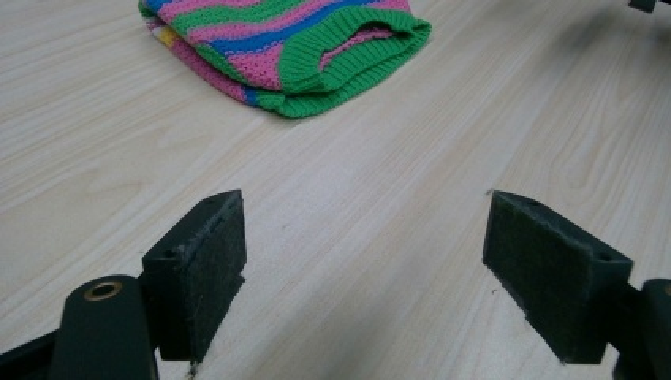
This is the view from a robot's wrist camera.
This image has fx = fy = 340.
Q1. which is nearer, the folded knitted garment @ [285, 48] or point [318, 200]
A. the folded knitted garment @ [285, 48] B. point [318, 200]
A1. B

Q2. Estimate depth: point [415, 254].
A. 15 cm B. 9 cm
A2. A

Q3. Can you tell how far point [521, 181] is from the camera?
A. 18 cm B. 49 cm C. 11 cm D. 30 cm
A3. A

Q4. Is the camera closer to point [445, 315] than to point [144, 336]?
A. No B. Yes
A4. A

